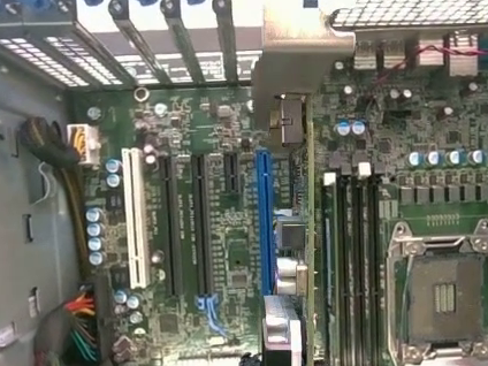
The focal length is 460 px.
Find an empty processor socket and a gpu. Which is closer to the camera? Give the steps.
Empty processor socket: pixel (448, 295), depth ≈ 29.9 cm
Gpu: pixel (284, 341), depth ≈ 13.4 cm
Compare the depths: 13.4 < 29.9
Answer: gpu
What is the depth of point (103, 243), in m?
0.288
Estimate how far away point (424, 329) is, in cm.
30.0
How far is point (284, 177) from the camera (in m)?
0.291
